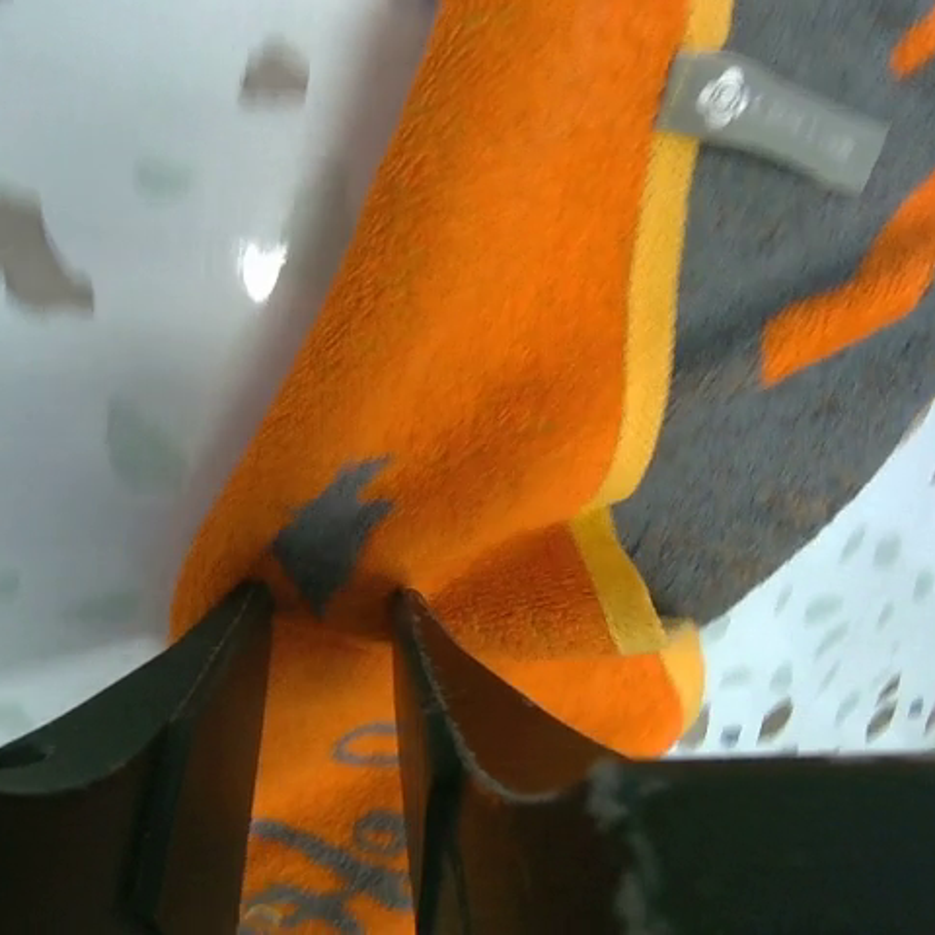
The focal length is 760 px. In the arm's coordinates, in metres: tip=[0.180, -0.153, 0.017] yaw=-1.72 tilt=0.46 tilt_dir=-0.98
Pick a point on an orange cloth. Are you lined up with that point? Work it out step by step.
Orange cloth: pixel (513, 351)
Going straight down, the gripper lands at: (323, 592)
Gap right in the picture ≈ 0.035 m
Gap up in the picture ≈ 0.047 m
Picture right, in the arm's axes = (cos(yaw), sin(yaw)) = (cos(-1.72), sin(-1.72)) = (-0.149, -0.989)
Picture up, in the arm's axes = (-sin(yaw), cos(yaw)) = (0.989, -0.149)
Move = gap right × picture right + gap up × picture up = 0.035 × (-0.149, -0.989) + 0.047 × (0.989, -0.149) = (0.041, -0.042) m
Goal = tip + move = (0.180, -0.153) + (0.041, -0.042) = (0.221, -0.195) m
Distance to move = √(0.041² + (-0.042)²) = 0.059 m
Lined up (within 0.02 m)? 0.059 ≥ 0.02, so no
